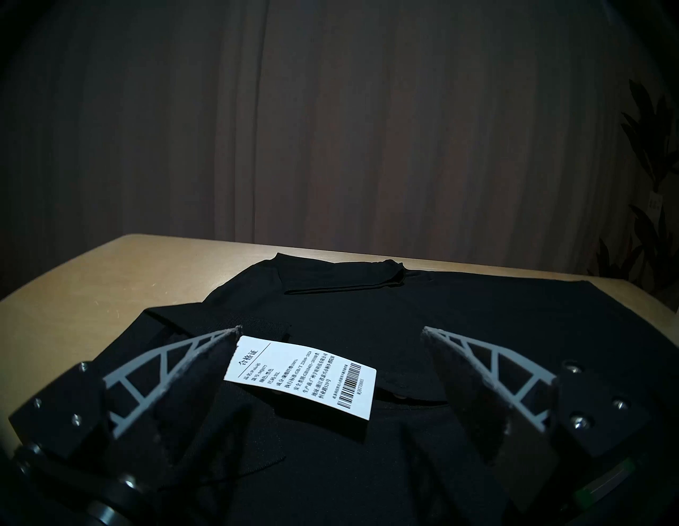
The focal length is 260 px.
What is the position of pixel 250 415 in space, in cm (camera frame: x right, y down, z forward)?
(-4.6, 8.4, 13.3)

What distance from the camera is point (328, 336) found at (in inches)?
8.46

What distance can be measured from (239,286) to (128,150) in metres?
1.00

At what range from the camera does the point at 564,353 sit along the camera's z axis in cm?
18.5

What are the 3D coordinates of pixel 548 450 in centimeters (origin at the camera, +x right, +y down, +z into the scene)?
(4.6, 4.0, 4.2)

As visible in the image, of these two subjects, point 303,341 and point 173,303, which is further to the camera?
point 173,303

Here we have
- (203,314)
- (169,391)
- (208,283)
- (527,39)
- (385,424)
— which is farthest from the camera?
(527,39)

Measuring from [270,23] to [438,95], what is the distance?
643 mm

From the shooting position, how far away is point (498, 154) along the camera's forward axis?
0.91 m

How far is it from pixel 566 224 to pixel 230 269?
53.29 inches

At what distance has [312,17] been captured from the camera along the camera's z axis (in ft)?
2.48

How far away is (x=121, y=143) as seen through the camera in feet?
2.78

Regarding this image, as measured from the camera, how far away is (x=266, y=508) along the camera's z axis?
9.3 centimetres

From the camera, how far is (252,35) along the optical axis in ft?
2.52

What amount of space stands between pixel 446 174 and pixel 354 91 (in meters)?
0.45

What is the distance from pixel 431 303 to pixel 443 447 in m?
0.16

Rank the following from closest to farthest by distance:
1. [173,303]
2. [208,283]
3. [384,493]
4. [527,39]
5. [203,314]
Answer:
[384,493] → [203,314] → [173,303] → [208,283] → [527,39]

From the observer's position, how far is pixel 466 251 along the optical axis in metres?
1.05

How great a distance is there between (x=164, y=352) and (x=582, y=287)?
455 millimetres

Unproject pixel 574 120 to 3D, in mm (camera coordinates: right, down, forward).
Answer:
(1001, -591, 851)

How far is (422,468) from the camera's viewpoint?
0.367 ft
